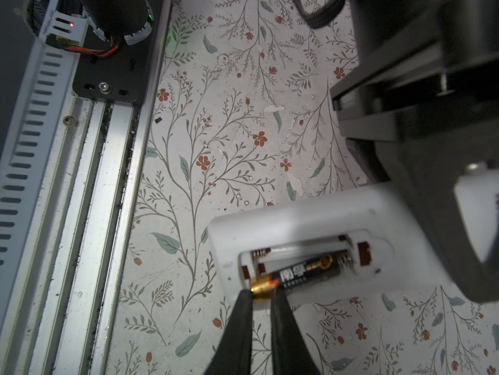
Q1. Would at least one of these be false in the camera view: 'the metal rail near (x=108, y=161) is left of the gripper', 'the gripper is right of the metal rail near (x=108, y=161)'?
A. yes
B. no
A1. B.

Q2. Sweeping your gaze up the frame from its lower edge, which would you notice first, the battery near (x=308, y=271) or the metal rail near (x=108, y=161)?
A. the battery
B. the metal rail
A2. A.

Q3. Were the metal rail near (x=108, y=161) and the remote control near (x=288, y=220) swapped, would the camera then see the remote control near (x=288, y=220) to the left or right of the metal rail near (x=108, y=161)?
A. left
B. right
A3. A.

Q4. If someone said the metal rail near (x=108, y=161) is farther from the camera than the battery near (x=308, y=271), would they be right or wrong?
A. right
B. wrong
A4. A.

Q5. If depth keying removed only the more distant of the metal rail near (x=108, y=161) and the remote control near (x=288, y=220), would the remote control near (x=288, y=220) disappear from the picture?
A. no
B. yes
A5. A.

